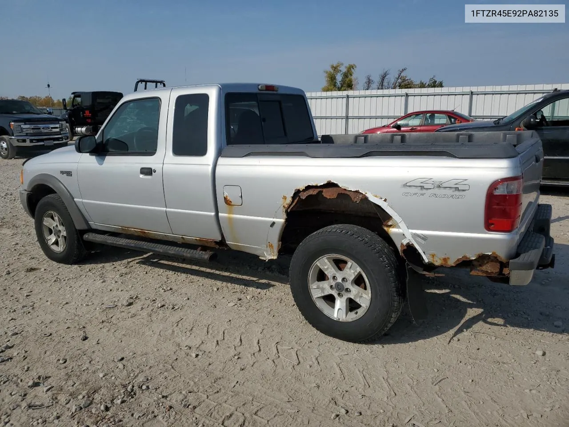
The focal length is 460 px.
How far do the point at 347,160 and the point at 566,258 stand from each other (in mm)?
3456

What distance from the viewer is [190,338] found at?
12.1 ft

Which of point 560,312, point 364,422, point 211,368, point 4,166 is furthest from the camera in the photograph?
point 4,166

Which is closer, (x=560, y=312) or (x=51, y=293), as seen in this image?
(x=560, y=312)

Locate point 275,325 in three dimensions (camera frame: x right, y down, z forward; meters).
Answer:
(-0.08, 0.95, 3.90)

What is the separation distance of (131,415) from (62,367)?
0.86 meters

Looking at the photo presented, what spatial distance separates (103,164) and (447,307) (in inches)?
147

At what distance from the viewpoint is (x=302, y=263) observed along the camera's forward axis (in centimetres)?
359

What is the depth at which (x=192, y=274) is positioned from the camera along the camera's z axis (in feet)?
16.8

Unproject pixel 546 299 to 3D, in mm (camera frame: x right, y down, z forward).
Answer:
(2429, 792, 4234)

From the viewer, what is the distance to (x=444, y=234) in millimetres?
3045

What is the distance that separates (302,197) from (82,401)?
6.71 feet

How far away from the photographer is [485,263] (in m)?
3.05

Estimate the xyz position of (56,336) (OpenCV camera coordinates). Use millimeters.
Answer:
(-1885, 1011, 3779)

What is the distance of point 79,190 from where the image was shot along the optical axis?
16.7ft

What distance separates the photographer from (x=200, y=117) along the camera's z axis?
13.8 feet

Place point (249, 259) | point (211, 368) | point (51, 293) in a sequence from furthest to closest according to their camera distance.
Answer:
point (249, 259) → point (51, 293) → point (211, 368)

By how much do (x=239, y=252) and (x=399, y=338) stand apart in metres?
2.65

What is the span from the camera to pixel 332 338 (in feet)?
11.9

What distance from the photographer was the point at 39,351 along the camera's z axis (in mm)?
3547

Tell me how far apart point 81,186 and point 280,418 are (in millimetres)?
3561

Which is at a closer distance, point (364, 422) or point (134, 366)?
point (364, 422)

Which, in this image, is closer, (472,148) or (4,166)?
(472,148)
